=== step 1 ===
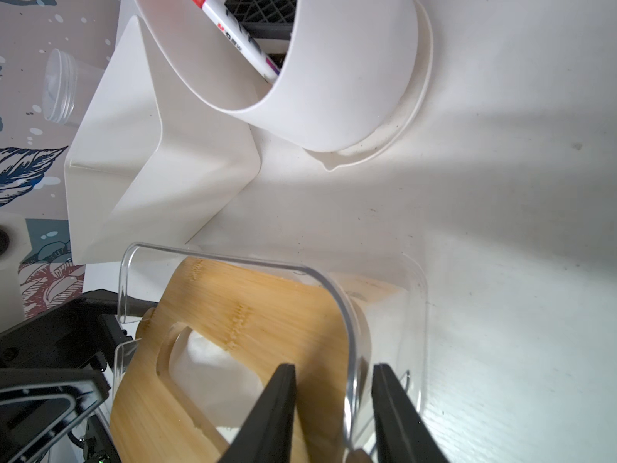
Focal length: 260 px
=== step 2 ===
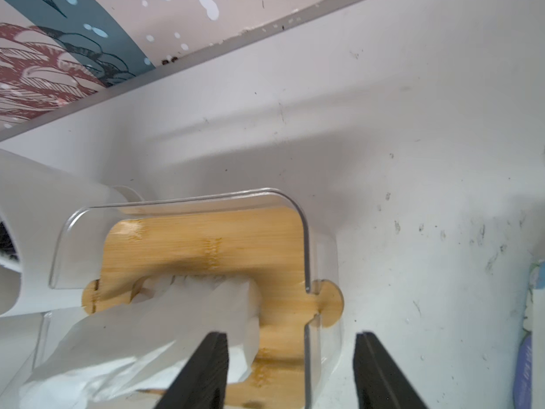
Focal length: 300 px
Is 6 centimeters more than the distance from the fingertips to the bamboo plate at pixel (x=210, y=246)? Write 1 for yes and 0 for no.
0
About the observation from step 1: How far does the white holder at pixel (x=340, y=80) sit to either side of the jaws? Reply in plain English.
About 0.3 centimeters to the right, I think.
